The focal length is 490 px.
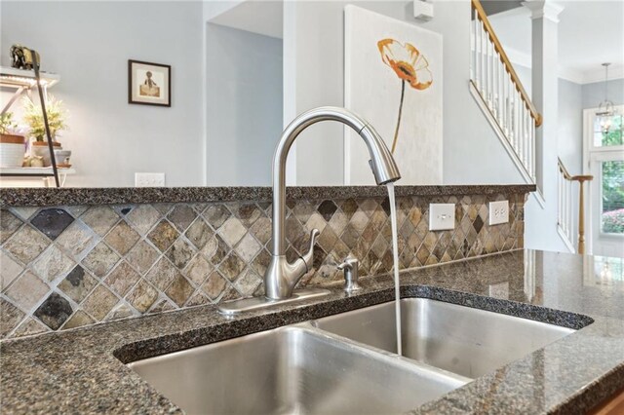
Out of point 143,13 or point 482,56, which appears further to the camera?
point 482,56

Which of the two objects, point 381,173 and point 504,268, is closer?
point 381,173

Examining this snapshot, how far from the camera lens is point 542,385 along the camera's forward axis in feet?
1.75

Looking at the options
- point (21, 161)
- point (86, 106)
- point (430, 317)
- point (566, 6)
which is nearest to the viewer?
point (430, 317)

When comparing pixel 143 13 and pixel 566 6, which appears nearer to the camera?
pixel 143 13

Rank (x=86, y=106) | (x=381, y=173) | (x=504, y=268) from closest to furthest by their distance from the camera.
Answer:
(x=381, y=173), (x=504, y=268), (x=86, y=106)

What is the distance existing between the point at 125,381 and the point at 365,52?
247 centimetres

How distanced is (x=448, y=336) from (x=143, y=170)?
94.5 inches

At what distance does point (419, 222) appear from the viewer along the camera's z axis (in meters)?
1.26

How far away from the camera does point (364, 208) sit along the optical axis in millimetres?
1137

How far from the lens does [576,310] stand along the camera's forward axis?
0.86 meters

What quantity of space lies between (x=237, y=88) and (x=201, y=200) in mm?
2638

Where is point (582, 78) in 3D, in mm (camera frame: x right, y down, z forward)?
(3961, -1891, 7133)

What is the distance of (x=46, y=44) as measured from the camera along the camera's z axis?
104 inches

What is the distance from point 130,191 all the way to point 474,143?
3.23 metres

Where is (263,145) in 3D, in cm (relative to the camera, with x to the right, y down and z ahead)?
(-35, -44, 350)

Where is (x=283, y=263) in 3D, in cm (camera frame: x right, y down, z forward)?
(-5, 10, 91)

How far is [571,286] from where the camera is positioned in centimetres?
107

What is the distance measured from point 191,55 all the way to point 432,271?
97.9 inches

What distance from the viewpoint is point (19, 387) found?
547 mm

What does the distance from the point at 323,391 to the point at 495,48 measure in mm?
3729

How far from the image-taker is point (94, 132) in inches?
109

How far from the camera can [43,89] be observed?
2.56 metres
